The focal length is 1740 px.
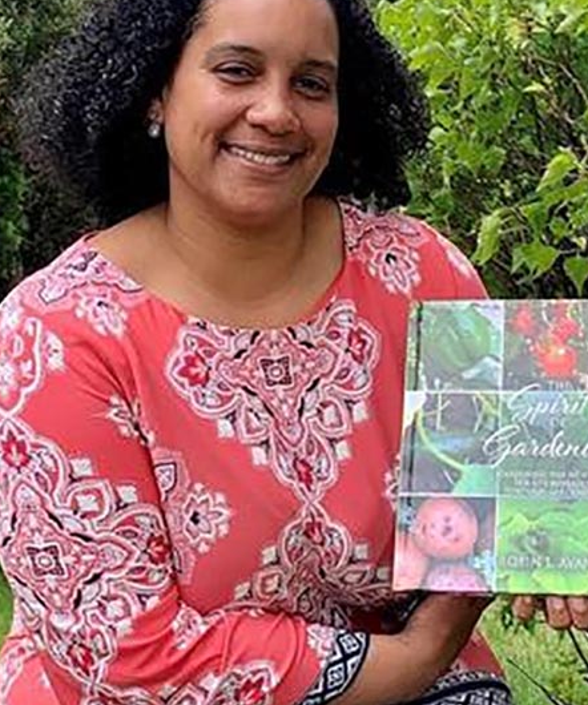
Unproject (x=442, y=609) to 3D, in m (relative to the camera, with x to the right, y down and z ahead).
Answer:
(0.19, 0.33, 2.20)

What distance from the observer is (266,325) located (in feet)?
7.51

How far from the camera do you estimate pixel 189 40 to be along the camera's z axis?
2245 mm

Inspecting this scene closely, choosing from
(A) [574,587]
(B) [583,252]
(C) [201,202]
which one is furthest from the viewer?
(B) [583,252]

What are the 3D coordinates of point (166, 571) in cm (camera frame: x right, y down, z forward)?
(-16, 27, 214)

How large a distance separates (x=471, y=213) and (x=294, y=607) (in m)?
1.10

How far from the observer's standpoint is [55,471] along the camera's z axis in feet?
6.92

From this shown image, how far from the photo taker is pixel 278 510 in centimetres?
218

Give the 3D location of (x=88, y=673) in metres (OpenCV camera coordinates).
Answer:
(-0.25, 0.39, 2.13)

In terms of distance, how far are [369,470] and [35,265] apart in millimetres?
5791

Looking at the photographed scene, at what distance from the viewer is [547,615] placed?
6.53 feet

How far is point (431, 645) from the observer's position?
2181 mm

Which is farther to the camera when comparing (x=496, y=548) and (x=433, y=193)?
(x=433, y=193)

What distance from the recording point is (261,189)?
221cm

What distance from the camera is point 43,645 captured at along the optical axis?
218 cm

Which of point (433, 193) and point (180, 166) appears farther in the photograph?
point (433, 193)

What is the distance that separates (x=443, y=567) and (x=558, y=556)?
0.43 ft

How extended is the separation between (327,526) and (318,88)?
1.86 feet

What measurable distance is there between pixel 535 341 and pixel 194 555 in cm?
50

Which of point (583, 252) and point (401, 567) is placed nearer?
point (401, 567)

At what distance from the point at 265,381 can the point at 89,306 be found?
0.24 meters

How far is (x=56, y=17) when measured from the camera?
760 cm

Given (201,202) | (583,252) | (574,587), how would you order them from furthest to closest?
(583,252), (201,202), (574,587)
